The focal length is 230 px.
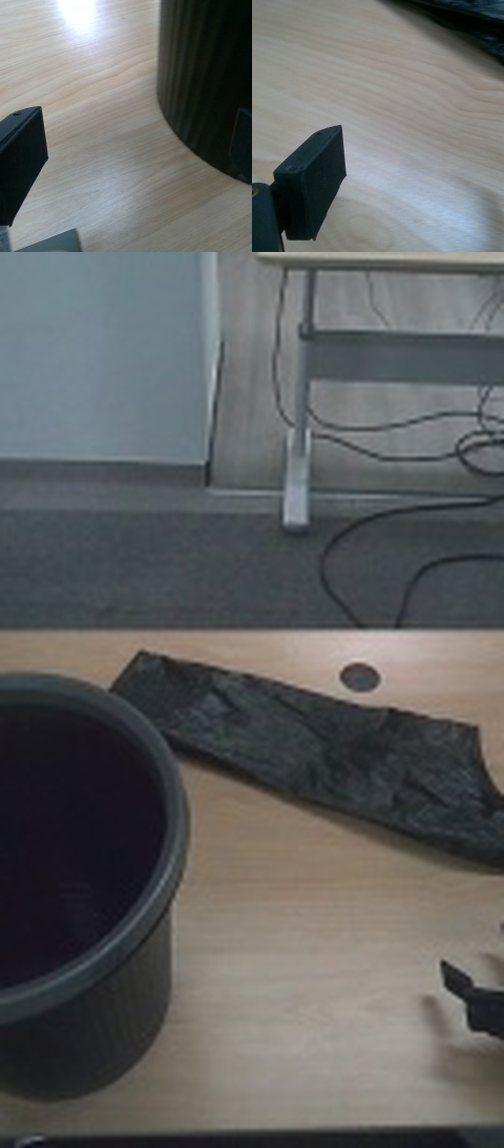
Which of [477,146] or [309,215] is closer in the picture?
[309,215]

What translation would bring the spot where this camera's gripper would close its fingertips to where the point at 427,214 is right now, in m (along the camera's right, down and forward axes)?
(0.002, 0.039, 0.003)

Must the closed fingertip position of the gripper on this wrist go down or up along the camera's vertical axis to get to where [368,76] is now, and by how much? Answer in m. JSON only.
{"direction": "up", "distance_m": 0.047}

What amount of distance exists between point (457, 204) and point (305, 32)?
0.228 meters

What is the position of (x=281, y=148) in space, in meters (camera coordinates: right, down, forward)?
(-0.061, 0.015, 0.155)

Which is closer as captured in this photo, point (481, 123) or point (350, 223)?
point (350, 223)

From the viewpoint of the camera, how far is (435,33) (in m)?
0.217

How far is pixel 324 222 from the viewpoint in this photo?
120mm

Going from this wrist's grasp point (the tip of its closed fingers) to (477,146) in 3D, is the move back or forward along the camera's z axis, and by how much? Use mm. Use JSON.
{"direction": "forward", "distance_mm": 23}

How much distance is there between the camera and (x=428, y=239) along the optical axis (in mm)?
106

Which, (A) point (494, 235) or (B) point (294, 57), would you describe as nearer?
(A) point (494, 235)

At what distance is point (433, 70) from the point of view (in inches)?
7.16

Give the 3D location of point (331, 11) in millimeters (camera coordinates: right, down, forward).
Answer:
(-54, -136, 277)

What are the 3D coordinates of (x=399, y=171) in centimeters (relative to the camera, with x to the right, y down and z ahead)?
(1.3, 2.6, 13.1)

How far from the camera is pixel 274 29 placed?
0.264m

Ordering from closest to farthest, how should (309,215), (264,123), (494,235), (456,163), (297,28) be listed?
(309,215) < (494,235) < (456,163) < (264,123) < (297,28)

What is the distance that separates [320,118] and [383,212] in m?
0.082

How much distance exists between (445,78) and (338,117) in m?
0.087

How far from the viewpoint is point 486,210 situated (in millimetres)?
110

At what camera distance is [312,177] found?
0.228ft

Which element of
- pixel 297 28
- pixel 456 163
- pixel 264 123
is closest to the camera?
pixel 456 163

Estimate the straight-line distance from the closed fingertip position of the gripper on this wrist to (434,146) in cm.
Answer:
3.0

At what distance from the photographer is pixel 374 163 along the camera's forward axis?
0.137 metres

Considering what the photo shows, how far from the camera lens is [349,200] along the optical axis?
12.5cm

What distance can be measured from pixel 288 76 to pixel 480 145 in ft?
0.540

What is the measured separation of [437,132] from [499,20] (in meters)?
0.095

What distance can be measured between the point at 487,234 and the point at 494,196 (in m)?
0.020
